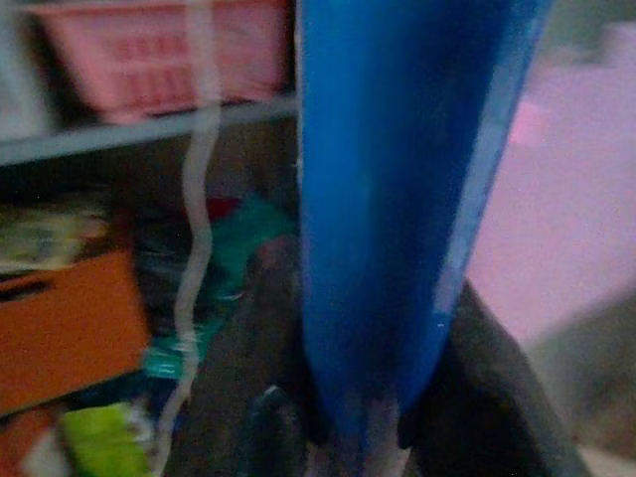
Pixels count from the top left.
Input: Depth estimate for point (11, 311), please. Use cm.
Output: 51.4
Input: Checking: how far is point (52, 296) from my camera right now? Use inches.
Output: 20.6
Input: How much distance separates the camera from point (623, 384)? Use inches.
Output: 35.1
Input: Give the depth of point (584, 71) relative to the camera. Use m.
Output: 0.430
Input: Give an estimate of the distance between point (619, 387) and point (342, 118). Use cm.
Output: 112.9
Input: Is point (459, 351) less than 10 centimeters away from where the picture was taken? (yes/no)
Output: yes
